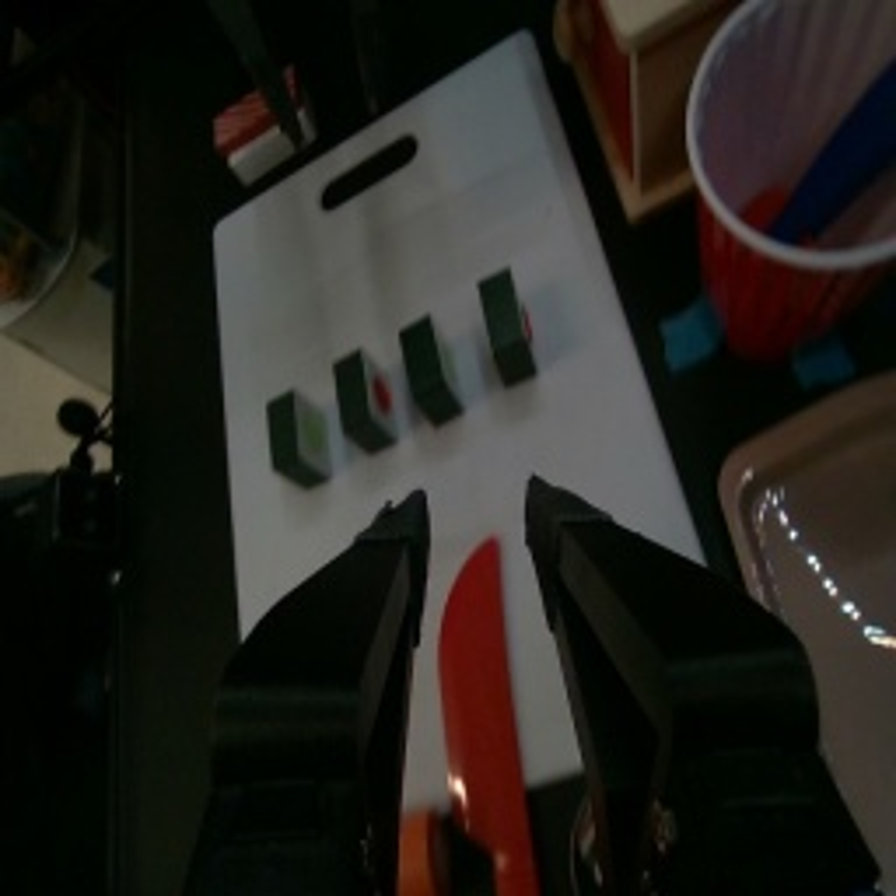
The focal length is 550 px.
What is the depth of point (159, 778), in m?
0.344
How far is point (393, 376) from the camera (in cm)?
36.2
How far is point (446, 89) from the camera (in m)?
0.414
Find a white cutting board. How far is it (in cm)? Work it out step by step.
Position in the image: (491, 183)
Opposite edges: (231, 506), (637, 373)
Apparent size = √((637 - 231)² + (506 - 373)²) = 427 px
Real size ≈ 27.4 cm
Depth = focal length × real size / apparent size = 550 × 27.4 / 427 = 35.3 cm
